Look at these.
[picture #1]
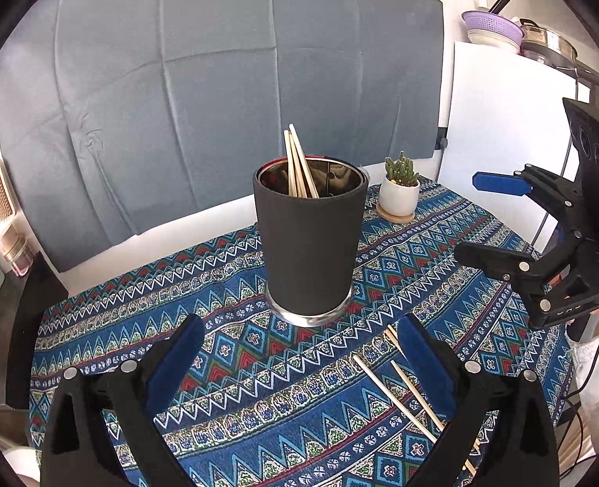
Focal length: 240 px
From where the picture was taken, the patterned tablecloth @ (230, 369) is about 228 millimetres away.
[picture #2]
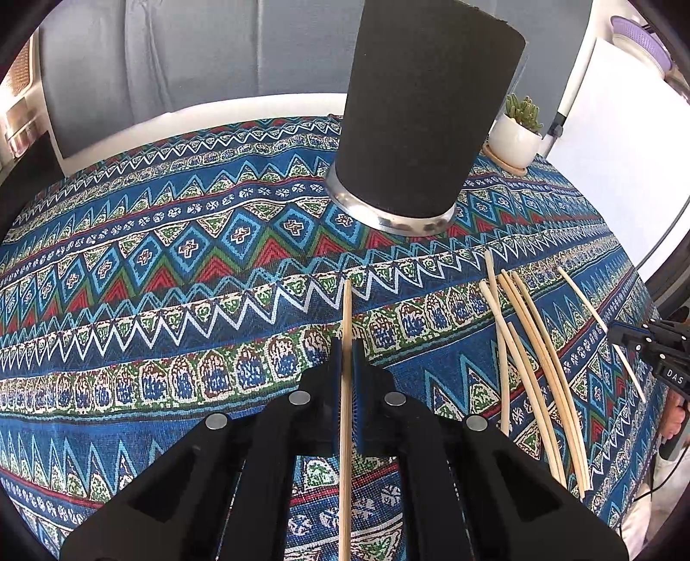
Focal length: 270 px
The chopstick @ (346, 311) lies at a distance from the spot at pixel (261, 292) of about 48 millimetres.
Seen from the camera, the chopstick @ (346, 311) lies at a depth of 140 millimetres.
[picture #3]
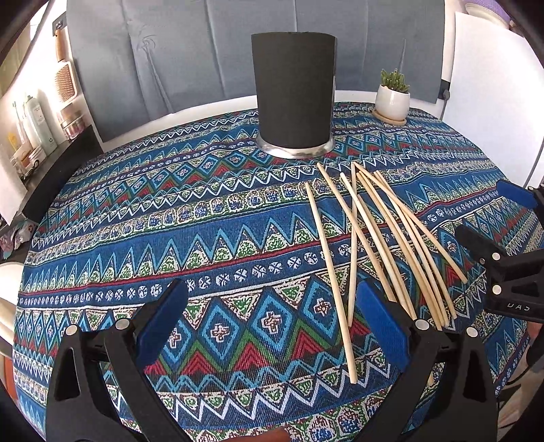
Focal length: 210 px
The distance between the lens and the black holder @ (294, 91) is 203 millimetres.
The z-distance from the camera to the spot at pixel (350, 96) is 514 millimetres.
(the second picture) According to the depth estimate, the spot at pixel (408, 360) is 133 millimetres from the camera.
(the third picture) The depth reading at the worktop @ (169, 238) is 187 millimetres.
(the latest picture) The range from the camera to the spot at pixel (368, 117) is 365 millimetres.
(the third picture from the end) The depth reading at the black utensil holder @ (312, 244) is 206 millimetres.
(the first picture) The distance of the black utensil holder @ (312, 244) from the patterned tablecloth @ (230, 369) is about 162 millimetres.
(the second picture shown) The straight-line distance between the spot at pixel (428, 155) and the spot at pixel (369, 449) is 154 millimetres.
